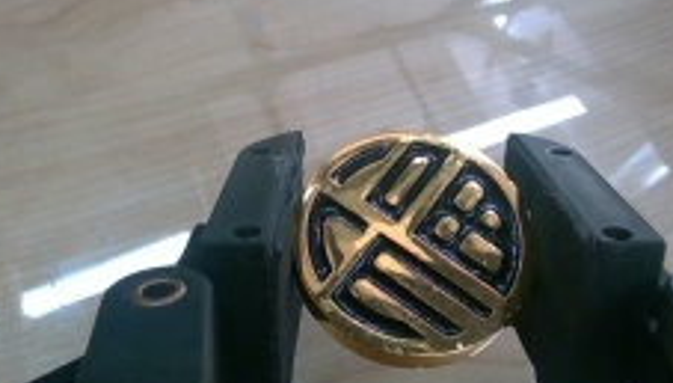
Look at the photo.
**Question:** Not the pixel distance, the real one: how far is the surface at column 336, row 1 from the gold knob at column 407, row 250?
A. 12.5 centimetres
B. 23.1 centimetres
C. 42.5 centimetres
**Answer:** A

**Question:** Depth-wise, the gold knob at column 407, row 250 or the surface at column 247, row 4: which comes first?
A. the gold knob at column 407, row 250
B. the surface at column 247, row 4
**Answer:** A

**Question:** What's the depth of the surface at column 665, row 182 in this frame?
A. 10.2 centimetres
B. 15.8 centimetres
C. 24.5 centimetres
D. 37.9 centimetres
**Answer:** B

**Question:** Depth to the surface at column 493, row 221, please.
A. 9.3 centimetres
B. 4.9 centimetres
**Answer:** A

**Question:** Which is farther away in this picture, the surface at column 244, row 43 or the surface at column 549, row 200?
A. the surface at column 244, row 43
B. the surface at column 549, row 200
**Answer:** A

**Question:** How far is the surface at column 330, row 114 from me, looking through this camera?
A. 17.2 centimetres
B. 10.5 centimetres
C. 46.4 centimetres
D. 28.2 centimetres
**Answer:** A

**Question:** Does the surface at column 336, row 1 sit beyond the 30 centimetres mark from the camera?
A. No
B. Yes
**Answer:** A

